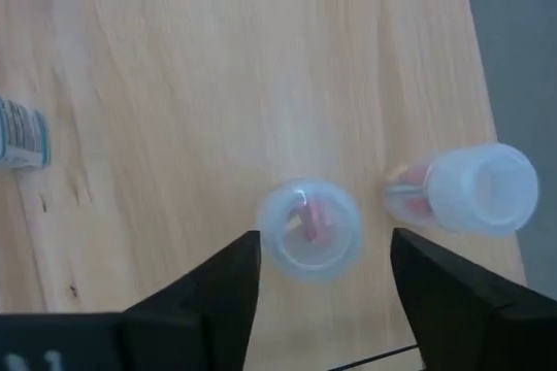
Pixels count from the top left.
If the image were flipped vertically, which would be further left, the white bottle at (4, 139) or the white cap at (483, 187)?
the white bottle

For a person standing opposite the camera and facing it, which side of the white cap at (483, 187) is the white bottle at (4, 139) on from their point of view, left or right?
right

